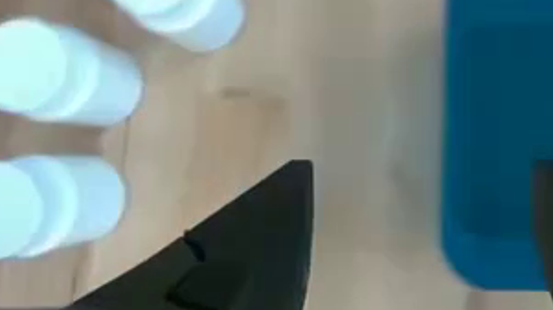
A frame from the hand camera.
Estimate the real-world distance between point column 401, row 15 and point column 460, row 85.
Roughly 2 in.
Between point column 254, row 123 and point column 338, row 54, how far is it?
Around 2 in, point to point.
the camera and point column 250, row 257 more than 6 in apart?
No
